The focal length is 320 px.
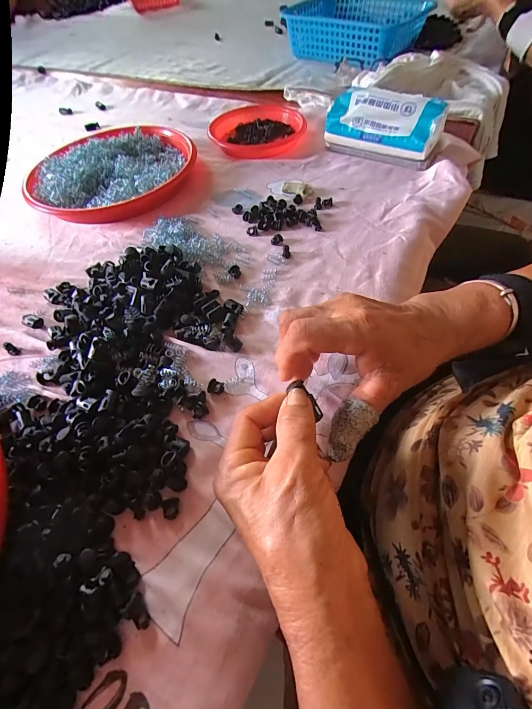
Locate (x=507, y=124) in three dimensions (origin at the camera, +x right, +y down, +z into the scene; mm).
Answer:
(513, -490, 684)

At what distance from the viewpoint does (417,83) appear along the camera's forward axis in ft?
2.25

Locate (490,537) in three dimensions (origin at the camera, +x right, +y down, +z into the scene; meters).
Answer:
(0.116, 0.095, 0.166)

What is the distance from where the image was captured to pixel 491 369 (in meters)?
0.28

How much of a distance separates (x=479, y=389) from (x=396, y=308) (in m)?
0.10

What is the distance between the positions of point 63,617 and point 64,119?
2.872 feet

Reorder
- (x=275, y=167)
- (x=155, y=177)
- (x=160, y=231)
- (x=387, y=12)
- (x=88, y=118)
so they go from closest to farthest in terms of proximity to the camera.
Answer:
(x=160, y=231), (x=155, y=177), (x=275, y=167), (x=88, y=118), (x=387, y=12)

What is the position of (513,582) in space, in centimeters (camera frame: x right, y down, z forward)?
(11.6, 10.7, 15.1)

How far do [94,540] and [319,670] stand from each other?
162 mm

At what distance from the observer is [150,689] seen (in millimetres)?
180

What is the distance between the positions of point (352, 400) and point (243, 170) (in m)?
0.45

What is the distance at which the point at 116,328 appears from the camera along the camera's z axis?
31.4 centimetres

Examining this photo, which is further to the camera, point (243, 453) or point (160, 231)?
point (160, 231)

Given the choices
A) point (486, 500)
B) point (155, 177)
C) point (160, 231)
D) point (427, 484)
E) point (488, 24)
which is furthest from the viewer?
point (488, 24)

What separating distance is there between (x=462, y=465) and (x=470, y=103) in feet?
2.39

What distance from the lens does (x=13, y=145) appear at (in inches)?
25.54

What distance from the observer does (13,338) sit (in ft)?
1.10

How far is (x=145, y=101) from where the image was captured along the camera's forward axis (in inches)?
28.13

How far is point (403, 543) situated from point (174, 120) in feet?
2.59

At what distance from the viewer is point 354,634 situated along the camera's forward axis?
0.465ft

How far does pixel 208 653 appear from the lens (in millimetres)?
187

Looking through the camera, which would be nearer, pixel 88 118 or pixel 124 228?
pixel 124 228

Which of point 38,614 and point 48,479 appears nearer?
point 38,614
